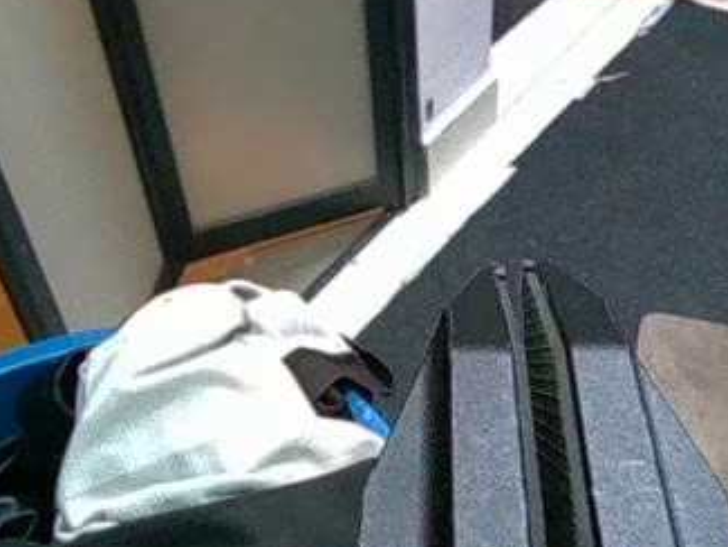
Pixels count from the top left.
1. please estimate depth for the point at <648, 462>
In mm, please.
The camera is 76 millimeters from the point at <648, 462>.
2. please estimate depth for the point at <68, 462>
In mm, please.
About 394 millimeters from the camera.
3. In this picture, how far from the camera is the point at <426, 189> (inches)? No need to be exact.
Roughly 51 inches.
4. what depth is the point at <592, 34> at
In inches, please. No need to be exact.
About 62 inches.
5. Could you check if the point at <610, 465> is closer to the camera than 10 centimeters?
yes
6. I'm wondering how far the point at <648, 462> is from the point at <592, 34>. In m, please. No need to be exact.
Around 1.62 meters, point to point.
